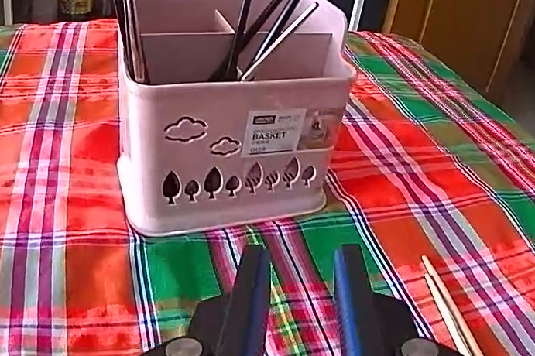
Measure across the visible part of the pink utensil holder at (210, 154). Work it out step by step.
Real span ≈ 14.1 cm
Edges: (119, 109), (342, 113)
Span in the image = √((342 - 119)² + (113 - 109)²) = 223 px
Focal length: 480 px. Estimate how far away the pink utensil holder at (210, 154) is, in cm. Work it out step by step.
Distance = focal length × real span / span in the image = 480 × 14.1 / 223 = 30.3 cm
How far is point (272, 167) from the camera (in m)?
0.316
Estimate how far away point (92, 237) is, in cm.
27.9
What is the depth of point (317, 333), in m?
0.258
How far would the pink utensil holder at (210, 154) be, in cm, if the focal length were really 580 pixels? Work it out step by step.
Distance = focal length × real span / span in the image = 580 × 14.1 / 223 = 36.7 cm
